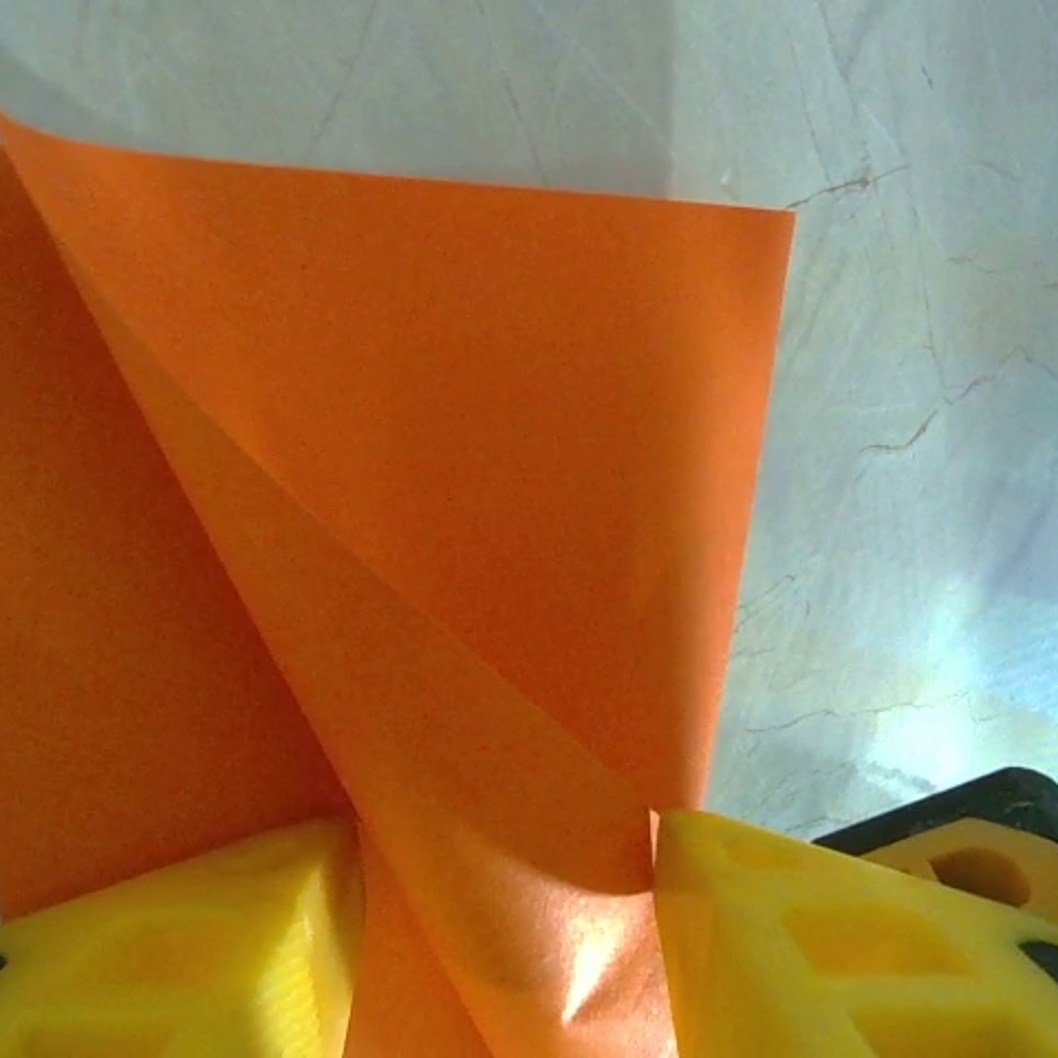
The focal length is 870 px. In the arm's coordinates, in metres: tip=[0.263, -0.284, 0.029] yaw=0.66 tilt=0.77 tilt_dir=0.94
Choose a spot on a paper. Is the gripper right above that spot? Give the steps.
Paper: at (466, 441)
Going straight down, the gripper lands at: (502, 858)
Offset right in the picture ≈ 0.003 m
Offset up in the picture ≈ 0.043 m
Picture right, in the arm's axes = (cos(yaw), sin(yaw)) = (cos(0.66), sin(0.66)) = (0.790, 0.613)
Picture up, in the arm's axes = (-sin(yaw), cos(yaw)) = (-0.613, 0.790)
Move = offset right * picture right + offset up * picture up = 0.003 * (0.790, 0.613) + 0.043 * (-0.613, 0.790) = (-0.024, 0.036) m
Target = tip + move = (0.263, -0.284) + (-0.024, 0.036) = (0.239, -0.248) m
Distance to move = sqrt((-0.024)^2 + 0.036^2) = 0.043 m
Lined up (within 0.02 m)? 0.043 >= 0.02, so no
